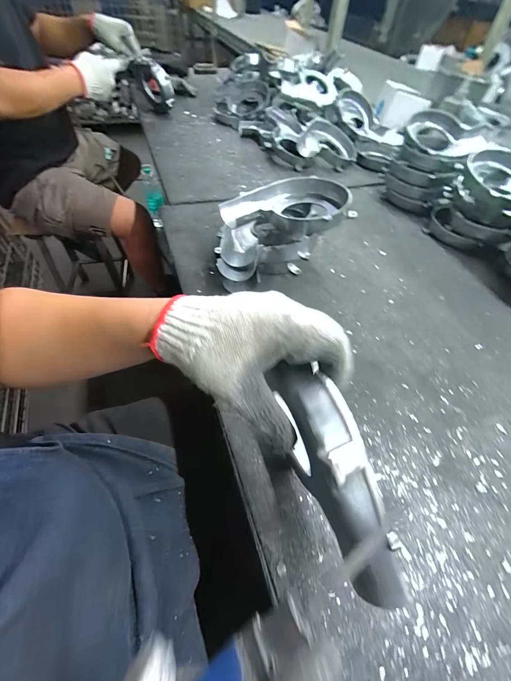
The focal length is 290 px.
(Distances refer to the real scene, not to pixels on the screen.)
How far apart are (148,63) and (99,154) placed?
36.9 centimetres

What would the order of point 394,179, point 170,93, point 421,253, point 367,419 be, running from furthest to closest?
point 170,93
point 394,179
point 421,253
point 367,419

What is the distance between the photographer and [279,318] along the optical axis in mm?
204

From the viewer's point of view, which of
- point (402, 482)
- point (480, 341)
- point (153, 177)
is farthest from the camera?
point (153, 177)

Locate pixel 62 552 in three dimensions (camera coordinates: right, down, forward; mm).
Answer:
(-151, 166, 229)

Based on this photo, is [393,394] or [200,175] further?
[200,175]

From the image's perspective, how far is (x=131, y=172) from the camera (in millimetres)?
1135

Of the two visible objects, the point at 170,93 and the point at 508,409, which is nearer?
the point at 508,409

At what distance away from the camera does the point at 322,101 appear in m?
0.922

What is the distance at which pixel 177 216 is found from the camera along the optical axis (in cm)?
61.6

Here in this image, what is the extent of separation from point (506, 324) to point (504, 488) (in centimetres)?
28.9

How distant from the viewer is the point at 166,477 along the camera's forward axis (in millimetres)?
413

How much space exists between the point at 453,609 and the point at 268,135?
3.528ft

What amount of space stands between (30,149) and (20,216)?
0.201 m

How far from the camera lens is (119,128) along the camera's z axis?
2.207 metres

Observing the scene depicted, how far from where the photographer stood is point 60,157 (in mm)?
891

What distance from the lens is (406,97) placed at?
948 mm

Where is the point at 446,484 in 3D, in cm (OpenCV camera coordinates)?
(21.7, 16.3, 33.3)

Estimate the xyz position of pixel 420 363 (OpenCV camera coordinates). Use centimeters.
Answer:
(24.4, 3.4, 43.3)

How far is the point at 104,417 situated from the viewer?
455 millimetres

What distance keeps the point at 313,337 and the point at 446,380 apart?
327 mm

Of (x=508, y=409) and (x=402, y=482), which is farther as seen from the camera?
(x=508, y=409)

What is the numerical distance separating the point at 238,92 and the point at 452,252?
2.814ft
